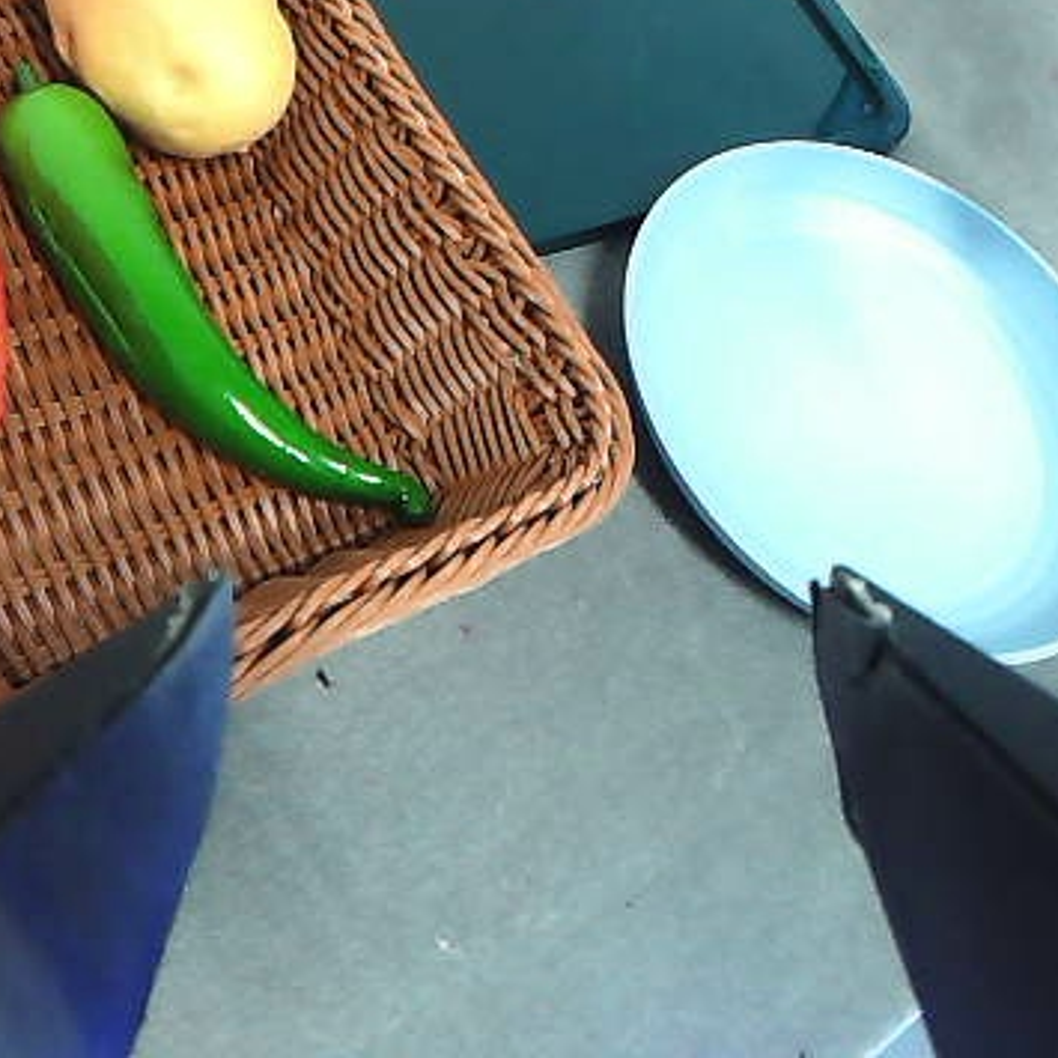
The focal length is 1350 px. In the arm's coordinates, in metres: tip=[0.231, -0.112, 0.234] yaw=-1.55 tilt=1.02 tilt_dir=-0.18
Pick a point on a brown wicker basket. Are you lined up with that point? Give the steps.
Brown wicker basket: at (534, 493)
Spot straight below the gripper: (225, 1033)
Error right in the picture ~ 0.054 m
Error up in the picture ~ 0.115 m
Picture right, in the arm's axes = (cos(yaw), sin(yaw)) = (cos(-1.55), sin(-1.55)) = (0.021, -1.000)
Picture up, in the arm's axes = (-sin(yaw), cos(yaw)) = (1.000, 0.021)
Move = error right * picture right + error up * picture up = 0.054 * (0.021, -1.000) + 0.115 * (1.000, 0.021) = (0.116, -0.052) m
Goal = tip + move = (0.231, -0.112) + (0.116, -0.052) = (0.347, -0.164) m
Distance to move = sqrt(0.116**2 + (-0.052)**2) = 0.127 m
Lined up (within 0.02 m)? 0.127 >= 0.02, so no
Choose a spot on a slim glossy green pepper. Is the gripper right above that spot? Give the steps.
Slim glossy green pepper: at (177, 299)
Spot straight below the gripper: (225, 1033)
Error right in the picture ~ -0.041 m
Error up in the picture ~ 0.162 m
Picture right, in the arm's axes = (cos(yaw), sin(yaw)) = (cos(-1.55), sin(-1.55)) = (0.021, -1.000)
Picture up, in the arm's axes = (-sin(yaw), cos(yaw)) = (1.000, 0.021)
Move = error right * picture right + error up * picture up = -0.041 * (0.021, -1.000) + 0.162 * (1.000, 0.021) = (0.161, 0.044) m
Goal = tip + move = (0.231, -0.112) + (0.161, 0.044) = (0.392, -0.068) m
Distance to move = sqrt(0.161**2 + 0.044**2) = 0.167 m
Lined up (within 0.02 m)? 0.167 >= 0.02, so no
